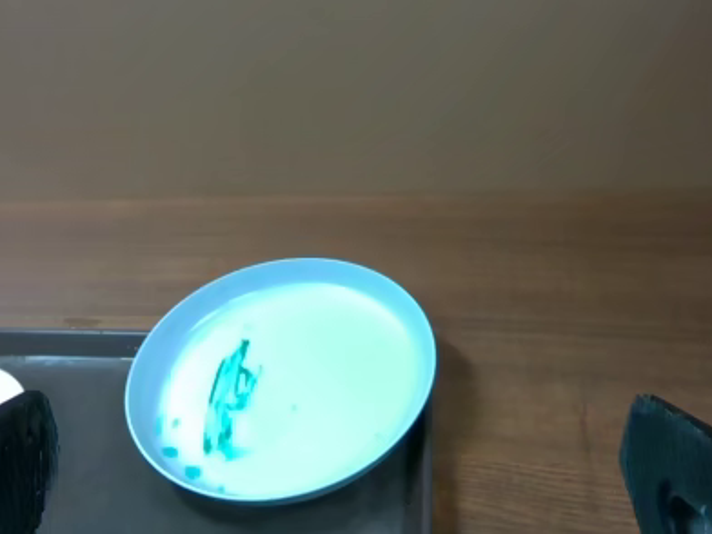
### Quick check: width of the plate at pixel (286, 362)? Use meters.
0.176 m

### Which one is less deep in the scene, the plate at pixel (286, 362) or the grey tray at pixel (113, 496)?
The grey tray

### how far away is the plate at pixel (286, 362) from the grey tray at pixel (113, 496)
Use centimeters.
11.8 cm

